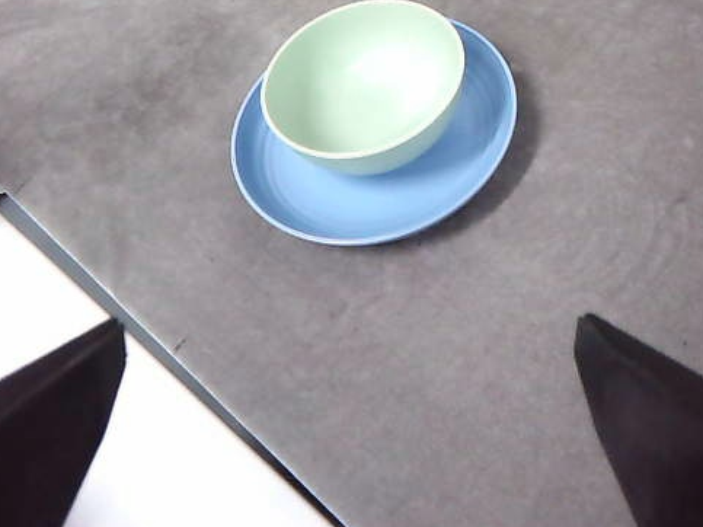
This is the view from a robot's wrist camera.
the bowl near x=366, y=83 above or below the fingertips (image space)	above
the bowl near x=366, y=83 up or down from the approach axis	down
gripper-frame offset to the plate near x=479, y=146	3.3 inches to the right, 2.5 inches down, 12.0 inches forward
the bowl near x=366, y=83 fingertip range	14.4 inches
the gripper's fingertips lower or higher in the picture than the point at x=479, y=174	lower
